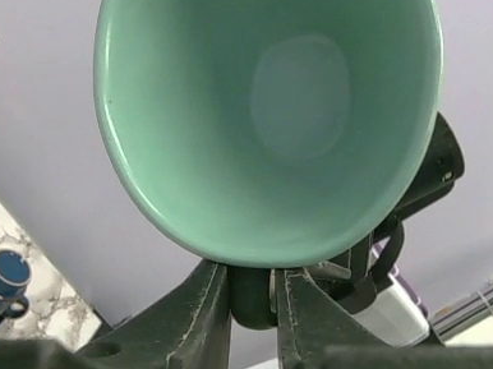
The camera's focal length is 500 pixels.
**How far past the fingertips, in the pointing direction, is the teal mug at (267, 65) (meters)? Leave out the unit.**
0.044

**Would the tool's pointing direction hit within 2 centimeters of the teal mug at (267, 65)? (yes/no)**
no

